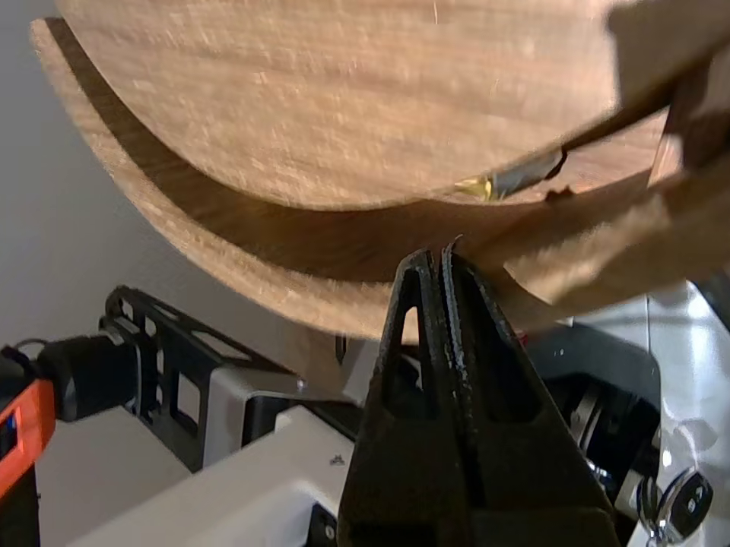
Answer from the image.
Give me the depth of the spot at pixel 18,508.
[1] 0.439 m
[2] 0.299 m
1
Distance, the spot at pixel 158,314 to the spot at pixel 247,377?
[1] 0.143 m
[2] 0.084 m
1
For this image, determine the depth of the spot at pixel 247,377.
[1] 0.427 m
[2] 0.261 m
1
Is the spot at pixel 158,314 less than 0.7 m out from the lens?
[1] Yes
[2] No
1
Please compute the straight-line distance between the spot at pixel 63,388 and the spot at pixel 18,508.
[1] 0.062 m
[2] 0.035 m
[3] 0.109 m
[4] 0.192 m
3
how far away is the spot at pixel 11,418 from the spot at pixel 147,305
[1] 0.151 m
[2] 0.091 m
[3] 0.252 m
1
The spot at pixel 147,305 vs the spot at pixel 0,357: is the first one nearer the camera?
[1] Yes
[2] No
2
